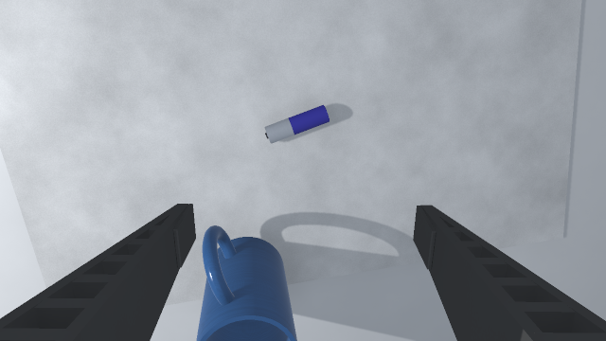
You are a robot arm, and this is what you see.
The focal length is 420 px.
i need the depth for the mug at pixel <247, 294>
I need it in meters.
0.276 meters

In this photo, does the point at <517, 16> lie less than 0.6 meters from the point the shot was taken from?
yes

